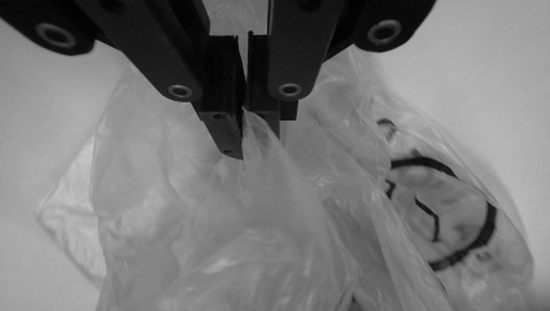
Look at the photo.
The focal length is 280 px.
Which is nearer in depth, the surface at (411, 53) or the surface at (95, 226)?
the surface at (411, 53)
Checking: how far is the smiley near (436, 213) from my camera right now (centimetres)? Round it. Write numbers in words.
fifteen centimetres
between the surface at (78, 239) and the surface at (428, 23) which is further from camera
the surface at (78, 239)
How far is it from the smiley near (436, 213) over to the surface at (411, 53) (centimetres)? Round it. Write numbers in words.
nine centimetres
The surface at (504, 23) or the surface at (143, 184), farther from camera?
the surface at (143, 184)
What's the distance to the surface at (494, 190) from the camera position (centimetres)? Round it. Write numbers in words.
sixteen centimetres
